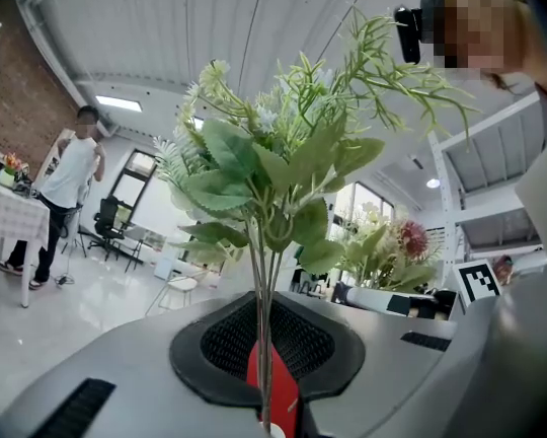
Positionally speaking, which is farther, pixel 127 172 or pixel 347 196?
pixel 347 196

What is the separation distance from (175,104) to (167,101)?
0.16 meters

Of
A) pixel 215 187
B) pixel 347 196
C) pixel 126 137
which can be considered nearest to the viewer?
pixel 215 187

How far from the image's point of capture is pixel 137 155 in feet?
9.70

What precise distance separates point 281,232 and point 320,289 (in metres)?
3.76

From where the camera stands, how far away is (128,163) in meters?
2.83

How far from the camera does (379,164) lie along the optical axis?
6.448ft

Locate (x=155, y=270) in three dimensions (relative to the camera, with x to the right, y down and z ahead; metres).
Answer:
(-2.153, 0.964, 2.270)

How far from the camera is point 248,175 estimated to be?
10.0cm

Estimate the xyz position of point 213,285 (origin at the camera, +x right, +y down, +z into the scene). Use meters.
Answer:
(-1.159, 1.312, 2.712)

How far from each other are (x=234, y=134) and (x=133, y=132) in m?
5.02

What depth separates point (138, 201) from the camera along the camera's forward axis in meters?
2.84

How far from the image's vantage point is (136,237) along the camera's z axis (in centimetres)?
216.1

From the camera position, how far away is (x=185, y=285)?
1.43 m

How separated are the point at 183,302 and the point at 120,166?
3669mm

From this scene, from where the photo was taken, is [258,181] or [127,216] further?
[127,216]

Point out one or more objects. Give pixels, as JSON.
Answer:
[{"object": "thin stems", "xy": [264, 365]}]

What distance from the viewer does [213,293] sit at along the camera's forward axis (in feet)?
8.43
